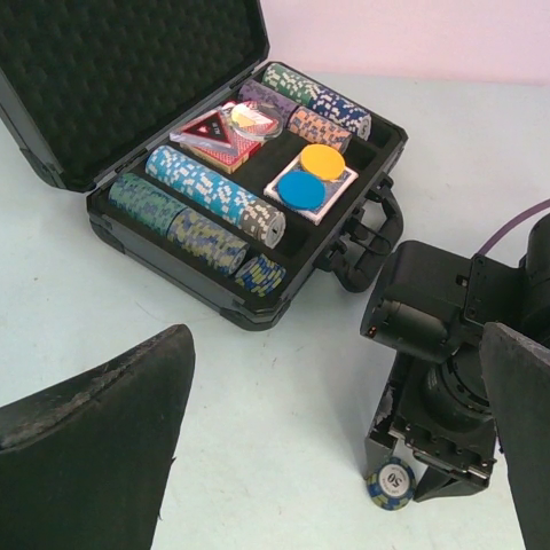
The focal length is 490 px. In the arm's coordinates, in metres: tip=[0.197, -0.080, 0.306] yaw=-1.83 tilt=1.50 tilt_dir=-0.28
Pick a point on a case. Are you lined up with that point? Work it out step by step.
Case: pixel (97, 71)
Where the gripper would land if lowered vertically: (252, 513)
Error right in the image ~ -0.187 m
Error up in the image ~ 0.343 m
Image right, in the arm's axes = (cos(yaw), sin(yaw)) = (cos(-1.83), sin(-1.83)) = (-0.256, -0.967)
Image up, in the arm's axes = (-sin(yaw), cos(yaw)) = (0.967, -0.256)
Move = error right * image right + error up * image up = -0.187 * (-0.256, -0.967) + 0.343 * (0.967, -0.256) = (0.380, 0.093) m
Target = tip + move = (0.197, -0.080) + (0.380, 0.093) = (0.577, 0.013) m
Distance to move = sqrt(0.380**2 + 0.093**2) = 0.391 m
Lined up (within 0.02 m)? 0.391 >= 0.02, so no
